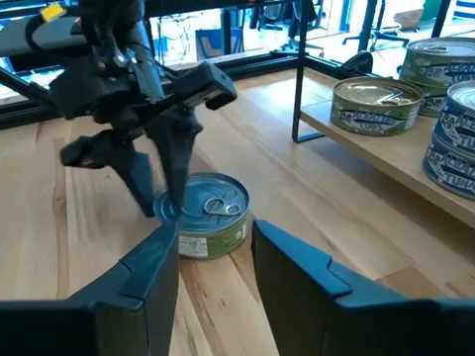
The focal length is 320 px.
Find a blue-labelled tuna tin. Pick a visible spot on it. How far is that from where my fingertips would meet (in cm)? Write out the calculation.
Where the fingertips would meet: pixel (221, 233), depth ≈ 10.9 cm
Blue-labelled tuna tin: pixel (467, 176), depth ≈ 23.4 cm
Ahead = object depth - fingertip depth = 23.4 - 10.9 = 12.5 cm
Right of the fingertips ≈ 19.2 cm
Down from the fingertips ≈ -2.0 cm
Distance = √(ahead² + right² + down²) = √(12.5² + 19.2² + (-2.0)²) = 23.0 cm
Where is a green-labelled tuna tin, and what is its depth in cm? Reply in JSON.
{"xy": [375, 102], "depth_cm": 32.0}
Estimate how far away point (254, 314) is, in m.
0.227
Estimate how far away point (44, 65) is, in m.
0.838
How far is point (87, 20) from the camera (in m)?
0.264
